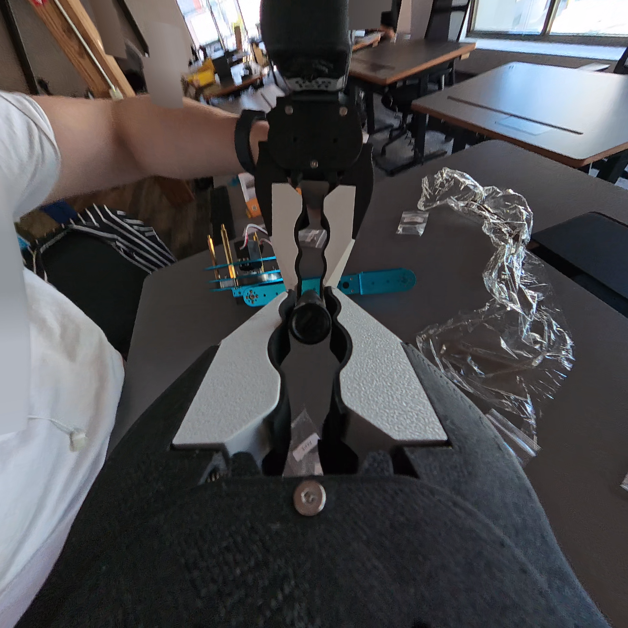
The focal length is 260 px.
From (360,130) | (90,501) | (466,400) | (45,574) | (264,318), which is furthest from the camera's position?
(45,574)

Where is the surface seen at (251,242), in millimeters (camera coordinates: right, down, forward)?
(-87, -99, 363)

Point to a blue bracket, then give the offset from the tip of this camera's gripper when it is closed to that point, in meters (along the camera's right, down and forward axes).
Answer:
[377,280], offset (0.077, -0.027, 0.161)

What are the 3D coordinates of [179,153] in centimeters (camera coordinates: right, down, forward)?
(-16.2, -19.3, 31.7)

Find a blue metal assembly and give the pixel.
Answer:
[243, 271]

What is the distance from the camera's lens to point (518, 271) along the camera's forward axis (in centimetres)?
32.4

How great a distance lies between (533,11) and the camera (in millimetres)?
2862

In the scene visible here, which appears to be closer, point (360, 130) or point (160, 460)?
point (160, 460)

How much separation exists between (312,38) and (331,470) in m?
0.297

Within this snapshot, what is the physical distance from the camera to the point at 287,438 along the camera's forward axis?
0.269 m

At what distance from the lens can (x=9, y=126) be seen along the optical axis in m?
0.253

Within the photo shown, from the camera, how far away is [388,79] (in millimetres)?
1938

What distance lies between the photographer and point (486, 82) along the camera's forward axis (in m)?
1.688

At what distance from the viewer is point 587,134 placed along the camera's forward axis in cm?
109.4

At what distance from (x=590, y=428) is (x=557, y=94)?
1982 millimetres

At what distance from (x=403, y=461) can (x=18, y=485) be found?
1.118 feet

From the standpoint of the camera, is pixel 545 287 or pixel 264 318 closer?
pixel 264 318

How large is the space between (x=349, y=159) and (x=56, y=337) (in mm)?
348

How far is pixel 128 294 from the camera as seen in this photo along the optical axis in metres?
1.119
